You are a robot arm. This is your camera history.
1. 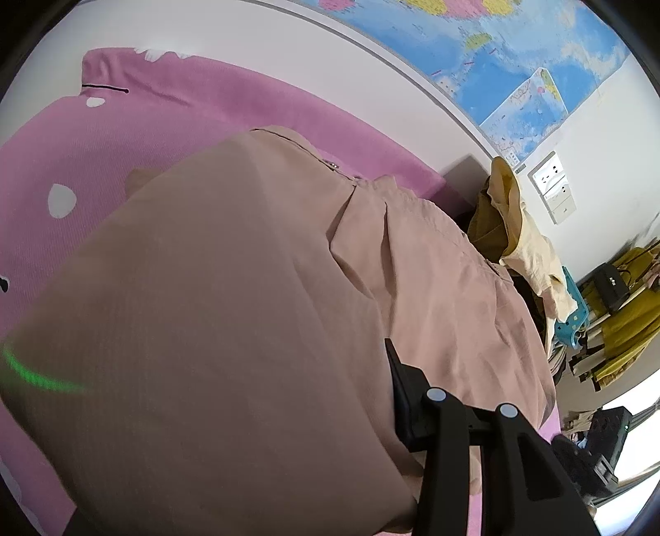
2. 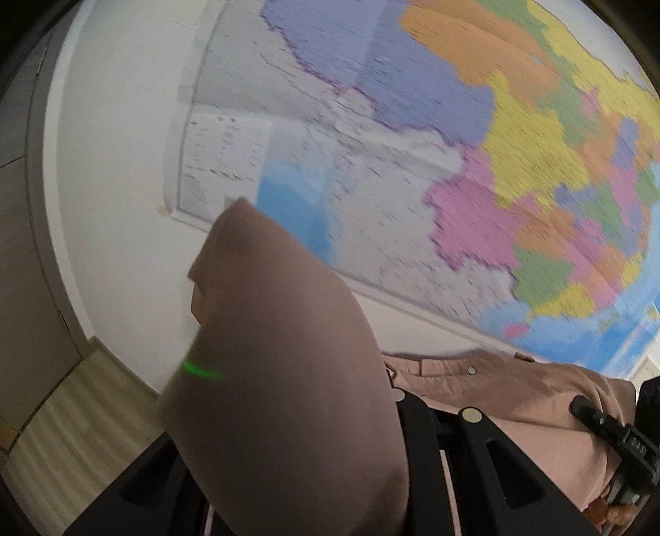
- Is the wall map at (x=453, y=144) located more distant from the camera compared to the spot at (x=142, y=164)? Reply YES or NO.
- NO
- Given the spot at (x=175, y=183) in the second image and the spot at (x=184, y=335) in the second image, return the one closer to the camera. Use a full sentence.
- Of the spot at (x=175, y=183) in the second image and the spot at (x=184, y=335) in the second image, the shallower in depth is the spot at (x=175, y=183) in the second image.
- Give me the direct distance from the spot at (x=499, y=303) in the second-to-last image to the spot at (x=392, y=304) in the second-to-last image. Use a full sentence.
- The vector from the spot at (x=499, y=303) in the second-to-last image to the spot at (x=392, y=304) in the second-to-last image has a length of 7.4 inches.
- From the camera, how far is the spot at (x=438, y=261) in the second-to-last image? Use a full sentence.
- The spot at (x=438, y=261) in the second-to-last image has a depth from the camera of 7.4 inches.
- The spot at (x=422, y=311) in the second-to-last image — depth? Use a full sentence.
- Seen from the camera, the spot at (x=422, y=311) in the second-to-last image lies at a depth of 5.9 inches.
